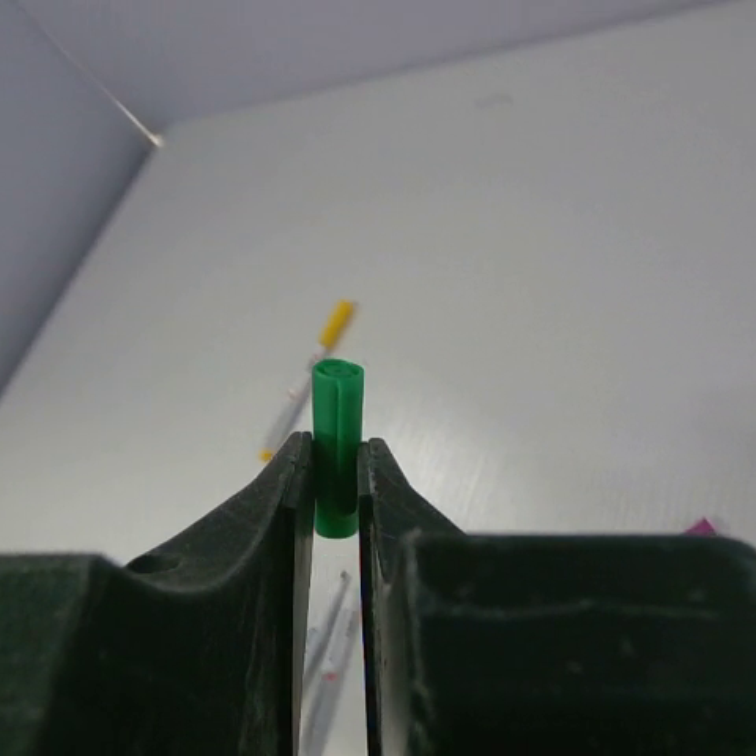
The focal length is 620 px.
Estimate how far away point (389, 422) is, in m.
0.427
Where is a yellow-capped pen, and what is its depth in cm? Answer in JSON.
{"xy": [334, 329], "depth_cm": 48.8}
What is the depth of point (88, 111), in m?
0.808
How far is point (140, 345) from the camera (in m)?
0.617
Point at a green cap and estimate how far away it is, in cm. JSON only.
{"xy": [339, 433], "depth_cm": 14.3}
